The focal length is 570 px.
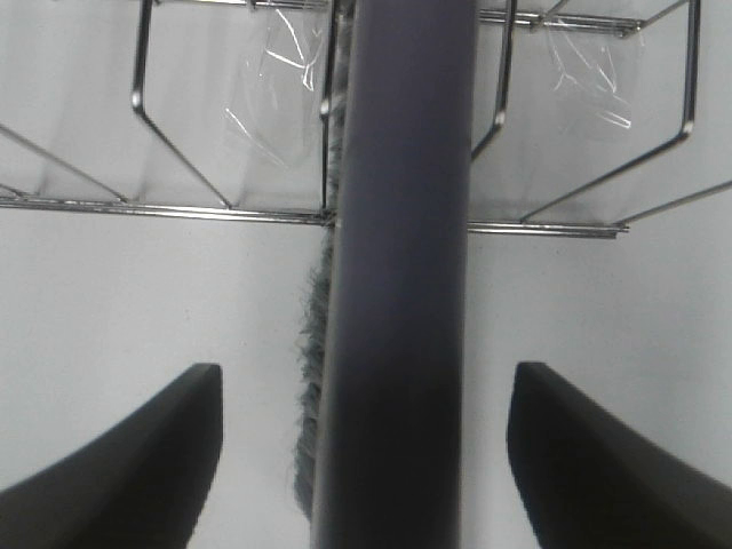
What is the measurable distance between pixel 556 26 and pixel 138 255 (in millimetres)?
183

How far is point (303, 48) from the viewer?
222mm

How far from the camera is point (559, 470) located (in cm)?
7.9

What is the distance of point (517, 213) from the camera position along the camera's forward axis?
22.3cm

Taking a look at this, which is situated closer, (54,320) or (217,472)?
(217,472)

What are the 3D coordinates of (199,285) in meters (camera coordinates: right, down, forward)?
(-0.063, 0.012, 0.217)

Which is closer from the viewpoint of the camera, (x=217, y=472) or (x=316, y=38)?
(x=217, y=472)

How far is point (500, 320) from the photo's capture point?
22.1cm

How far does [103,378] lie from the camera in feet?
0.70

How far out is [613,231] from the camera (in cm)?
22.4

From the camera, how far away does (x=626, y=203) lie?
0.737 feet

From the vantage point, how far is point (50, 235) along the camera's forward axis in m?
0.21

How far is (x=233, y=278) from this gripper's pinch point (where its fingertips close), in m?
0.11

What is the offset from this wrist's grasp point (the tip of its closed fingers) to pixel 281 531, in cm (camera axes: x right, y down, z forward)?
(-3.2, 7.2, 9.5)

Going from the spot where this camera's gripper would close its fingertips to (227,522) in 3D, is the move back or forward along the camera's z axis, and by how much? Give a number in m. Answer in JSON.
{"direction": "back", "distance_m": 0.048}

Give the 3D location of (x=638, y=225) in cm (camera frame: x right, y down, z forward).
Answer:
(10.6, -1.1, 22.5)

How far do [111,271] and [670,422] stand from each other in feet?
0.72

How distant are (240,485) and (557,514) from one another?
0.139 ft

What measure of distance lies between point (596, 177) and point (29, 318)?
221mm

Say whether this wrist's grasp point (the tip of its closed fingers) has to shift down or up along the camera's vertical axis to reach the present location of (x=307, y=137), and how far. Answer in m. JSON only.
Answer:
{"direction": "up", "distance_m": 0.076}

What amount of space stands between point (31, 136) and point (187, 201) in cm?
6.2

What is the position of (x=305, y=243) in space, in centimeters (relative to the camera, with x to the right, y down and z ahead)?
(-2.3, -0.4, 22.0)

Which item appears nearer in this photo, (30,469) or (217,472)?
(217,472)

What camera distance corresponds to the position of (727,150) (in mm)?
227

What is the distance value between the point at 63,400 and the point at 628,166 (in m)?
0.23
